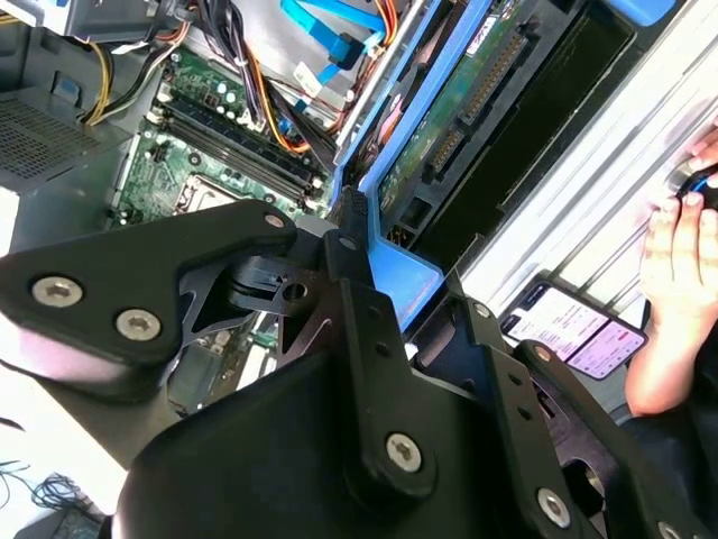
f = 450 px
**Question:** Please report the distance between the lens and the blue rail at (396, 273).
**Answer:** Close to 13.4 cm.

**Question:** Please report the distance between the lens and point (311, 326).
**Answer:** Close to 10.1 cm.

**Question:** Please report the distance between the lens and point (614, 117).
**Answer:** Close to 38.9 cm.

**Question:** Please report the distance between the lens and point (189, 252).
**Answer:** Close to 8.7 cm.

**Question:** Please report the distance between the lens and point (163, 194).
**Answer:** Close to 41.8 cm.

